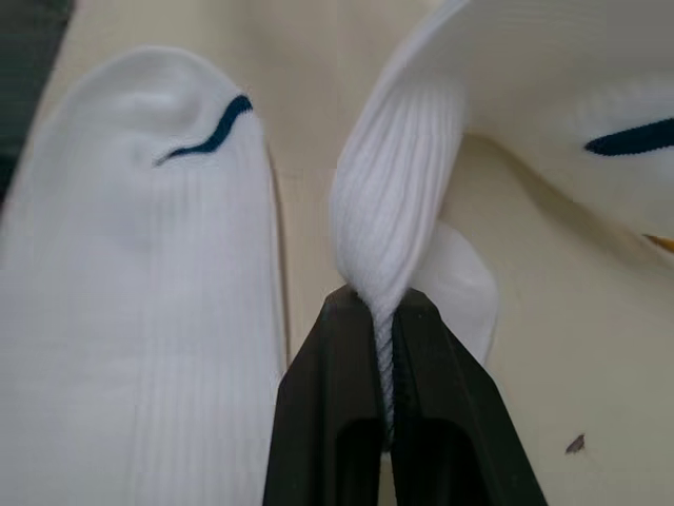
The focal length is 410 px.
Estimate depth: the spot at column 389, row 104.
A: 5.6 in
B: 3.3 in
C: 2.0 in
B
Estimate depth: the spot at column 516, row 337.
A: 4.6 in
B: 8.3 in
A
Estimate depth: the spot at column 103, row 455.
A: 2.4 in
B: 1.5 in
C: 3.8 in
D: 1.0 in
C
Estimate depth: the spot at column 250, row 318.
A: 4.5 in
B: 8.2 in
A
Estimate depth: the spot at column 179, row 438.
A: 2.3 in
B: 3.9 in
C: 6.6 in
B
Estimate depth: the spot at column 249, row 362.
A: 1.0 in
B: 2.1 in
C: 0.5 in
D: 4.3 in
D
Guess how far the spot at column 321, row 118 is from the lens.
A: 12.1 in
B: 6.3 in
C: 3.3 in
B
